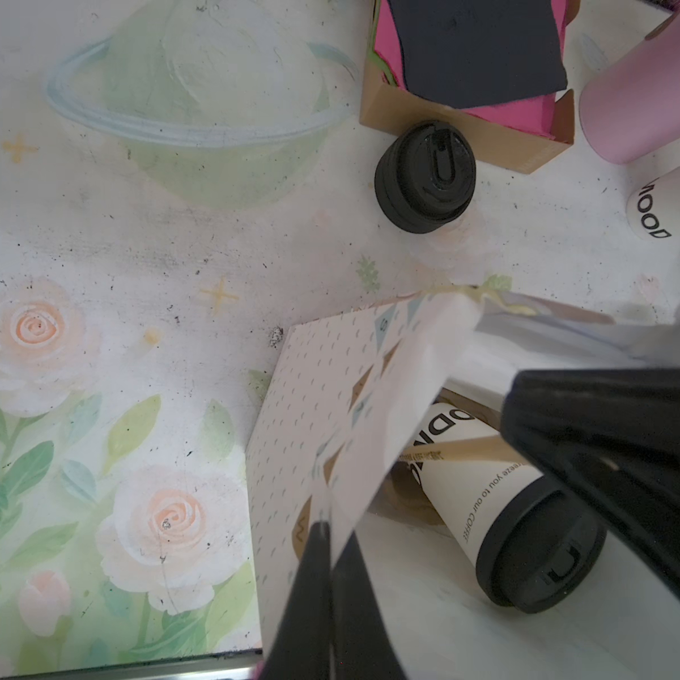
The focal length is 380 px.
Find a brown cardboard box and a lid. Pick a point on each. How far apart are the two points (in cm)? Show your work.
Brown cardboard box: pixel (393, 109), depth ≈ 35.9 cm
Lid: pixel (423, 182), depth ≈ 33.9 cm
Offset across the image ≈ 7.6 cm
Depth offset = 35.9 - 33.9 = 2.0 cm
Straight-line distance = √(offset across the image² + depth offset²) = √(7.6² + 2.0²) = 7.9 cm
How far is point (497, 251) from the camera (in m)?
0.410
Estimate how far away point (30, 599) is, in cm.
27.4
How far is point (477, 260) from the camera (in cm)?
40.2
